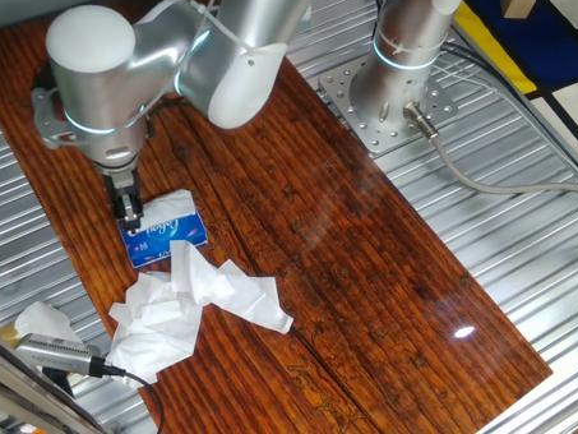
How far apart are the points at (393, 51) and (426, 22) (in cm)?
9.1
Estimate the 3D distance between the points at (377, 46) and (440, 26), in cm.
13.3
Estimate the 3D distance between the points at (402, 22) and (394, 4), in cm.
3.3
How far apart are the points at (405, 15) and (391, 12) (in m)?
0.03
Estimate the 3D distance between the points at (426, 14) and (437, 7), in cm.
2.3
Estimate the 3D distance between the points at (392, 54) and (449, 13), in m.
0.12
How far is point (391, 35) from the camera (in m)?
1.03
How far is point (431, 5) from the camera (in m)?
0.95
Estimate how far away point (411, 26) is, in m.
0.99
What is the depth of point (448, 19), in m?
0.99
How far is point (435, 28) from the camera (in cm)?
99.4
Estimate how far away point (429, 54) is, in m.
1.05
